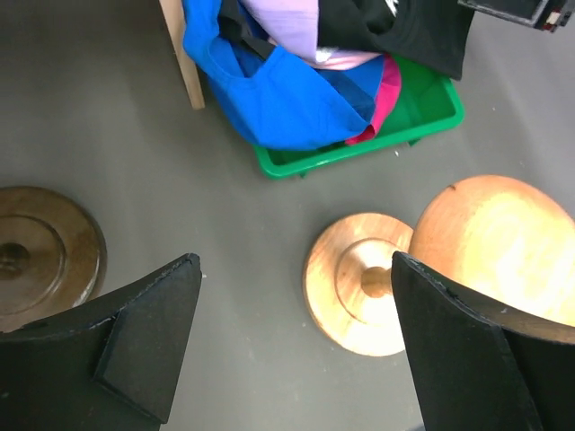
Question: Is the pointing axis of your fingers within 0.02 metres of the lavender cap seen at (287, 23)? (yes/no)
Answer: Yes.

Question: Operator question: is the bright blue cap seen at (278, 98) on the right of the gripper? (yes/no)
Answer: No.

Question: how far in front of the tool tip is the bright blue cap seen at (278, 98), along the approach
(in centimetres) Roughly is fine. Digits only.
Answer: 18

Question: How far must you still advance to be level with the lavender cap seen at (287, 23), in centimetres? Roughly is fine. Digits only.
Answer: 26

